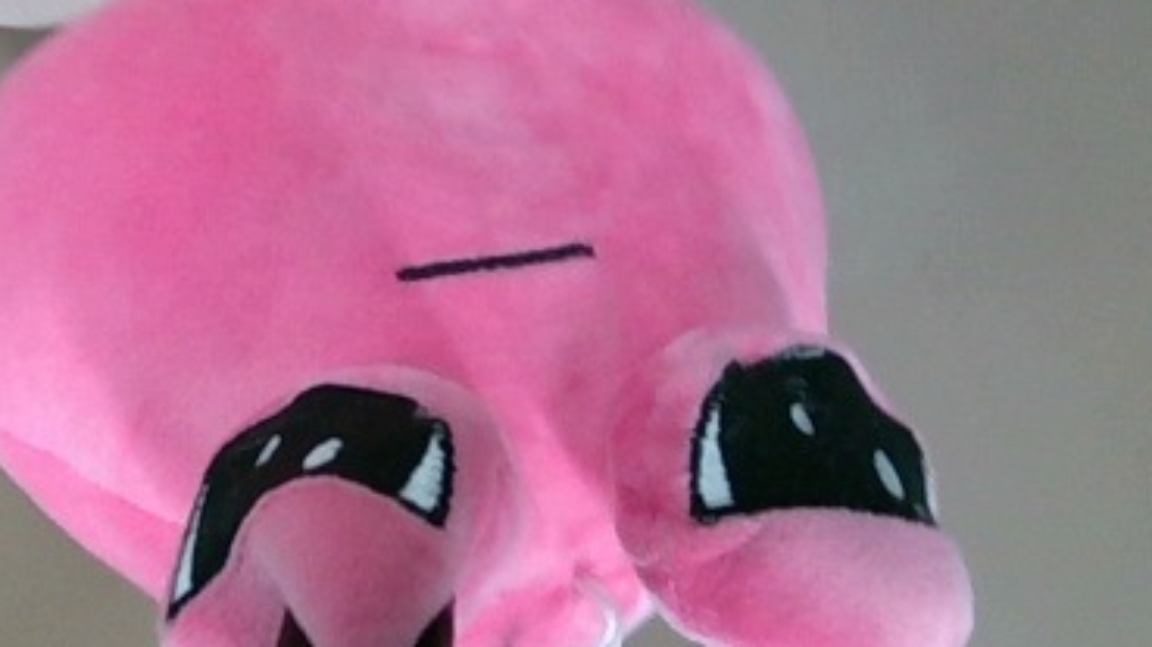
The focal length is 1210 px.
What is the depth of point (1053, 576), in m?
0.599
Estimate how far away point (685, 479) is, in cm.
17.8
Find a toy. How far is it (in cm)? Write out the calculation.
Position in the image: (385, 254)
Edge pixels: (54, 515), (823, 227)
Span in the image = sqrt((823 - 54)^2 + (515 - 227)^2) = 821 px
True span: about 15.5 cm
Distance = focal length * true span / span in the image = 1210 * 15.5 / 821 = 22.8 cm
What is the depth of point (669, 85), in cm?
23.7
